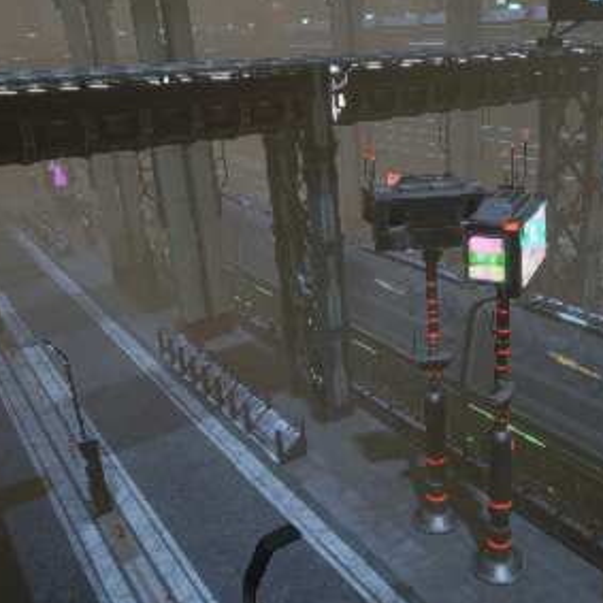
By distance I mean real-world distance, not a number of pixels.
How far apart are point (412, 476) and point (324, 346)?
5.23m

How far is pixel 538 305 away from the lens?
19293 millimetres

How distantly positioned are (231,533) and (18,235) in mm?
40230

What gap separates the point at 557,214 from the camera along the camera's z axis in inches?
1169

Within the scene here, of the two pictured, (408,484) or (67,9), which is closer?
(408,484)

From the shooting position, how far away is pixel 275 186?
2352 cm

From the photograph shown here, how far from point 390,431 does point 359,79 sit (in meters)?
11.6

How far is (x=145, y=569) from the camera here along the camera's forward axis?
60.9 feet

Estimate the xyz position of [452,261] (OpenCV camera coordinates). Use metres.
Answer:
(8.79, -2.33, 38.19)

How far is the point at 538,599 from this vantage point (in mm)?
15659

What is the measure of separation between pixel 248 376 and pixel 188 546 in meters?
9.89

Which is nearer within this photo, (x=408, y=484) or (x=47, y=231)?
(x=408, y=484)

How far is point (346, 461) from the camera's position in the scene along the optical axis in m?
22.0

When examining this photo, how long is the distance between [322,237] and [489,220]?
373 inches

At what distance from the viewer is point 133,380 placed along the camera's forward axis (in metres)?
29.1

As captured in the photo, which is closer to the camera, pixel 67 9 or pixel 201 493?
pixel 201 493

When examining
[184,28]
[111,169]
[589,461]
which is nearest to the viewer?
[589,461]

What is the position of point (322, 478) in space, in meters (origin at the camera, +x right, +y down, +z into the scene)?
(0.78, 5.46, 21.29)

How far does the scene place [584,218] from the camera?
28358 mm

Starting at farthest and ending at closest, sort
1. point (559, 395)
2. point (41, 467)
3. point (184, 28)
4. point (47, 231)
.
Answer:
point (47, 231), point (184, 28), point (41, 467), point (559, 395)

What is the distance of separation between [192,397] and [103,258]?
70.7ft

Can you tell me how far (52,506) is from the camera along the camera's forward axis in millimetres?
21763

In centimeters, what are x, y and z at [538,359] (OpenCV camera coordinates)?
(708, 171, 1947)
